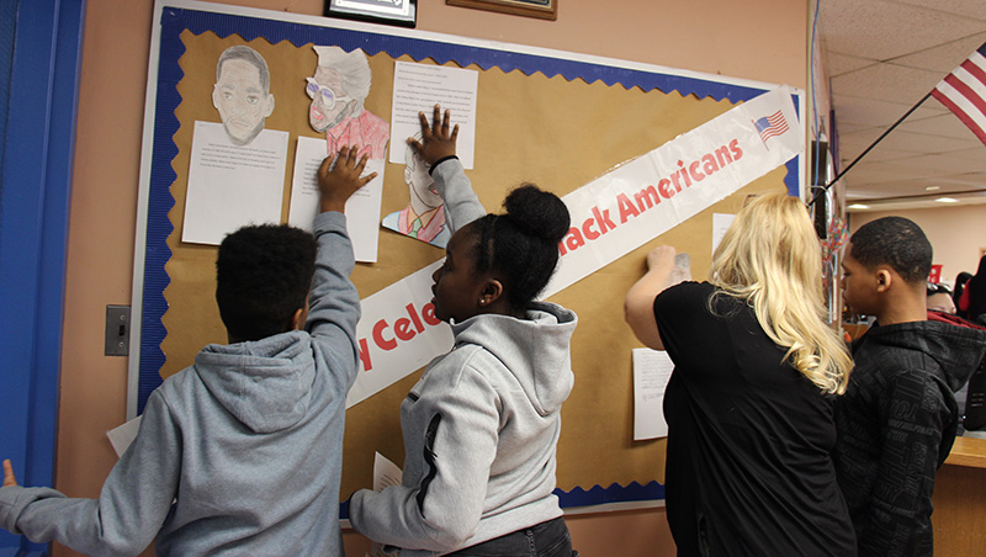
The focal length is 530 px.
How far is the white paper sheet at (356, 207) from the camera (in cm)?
130.5
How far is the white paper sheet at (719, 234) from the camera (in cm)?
157.9
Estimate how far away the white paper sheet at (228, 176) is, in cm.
124.0
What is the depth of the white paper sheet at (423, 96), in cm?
135.8
